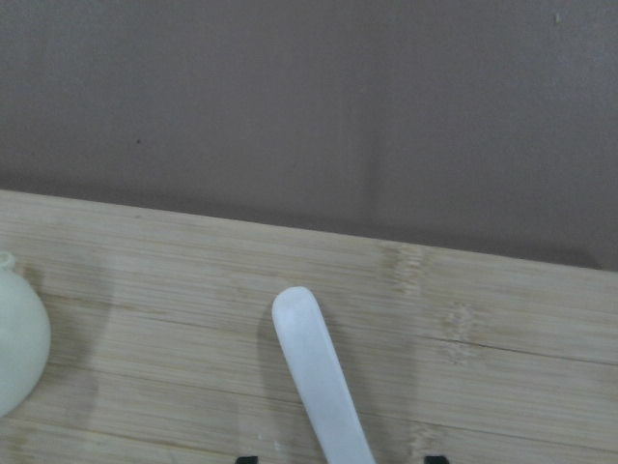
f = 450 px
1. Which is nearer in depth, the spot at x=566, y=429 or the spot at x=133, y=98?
The spot at x=566, y=429 is in front.
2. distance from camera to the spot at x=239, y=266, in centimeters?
It's 17.0 cm away.
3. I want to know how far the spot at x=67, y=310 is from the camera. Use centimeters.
The camera is 17.0 cm from the spot at x=67, y=310.
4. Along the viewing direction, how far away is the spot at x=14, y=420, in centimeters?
The camera is 16.8 cm from the spot at x=14, y=420.
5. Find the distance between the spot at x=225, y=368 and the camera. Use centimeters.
Maybe 16.7 cm.
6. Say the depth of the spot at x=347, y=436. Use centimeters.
Looks like 15.8 cm.
